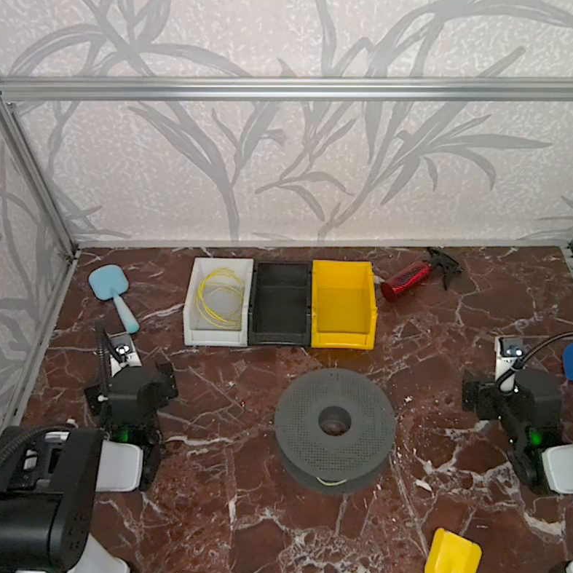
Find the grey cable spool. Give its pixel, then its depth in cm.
(336, 428), 94.8 cm
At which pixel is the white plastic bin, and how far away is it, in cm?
(216, 303), 109.1 cm
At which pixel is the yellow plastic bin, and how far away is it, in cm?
(344, 315), 107.5 cm
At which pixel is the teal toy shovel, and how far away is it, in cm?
(108, 281), 115.8 cm
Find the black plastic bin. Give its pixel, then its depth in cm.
(279, 292), 117.1 cm
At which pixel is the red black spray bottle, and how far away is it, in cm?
(434, 261), 117.4 cm
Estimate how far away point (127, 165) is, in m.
1.11
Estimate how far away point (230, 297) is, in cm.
112.4
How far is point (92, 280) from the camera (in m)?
1.16
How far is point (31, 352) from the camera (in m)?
1.11
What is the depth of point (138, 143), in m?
1.08
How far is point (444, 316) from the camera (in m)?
1.12
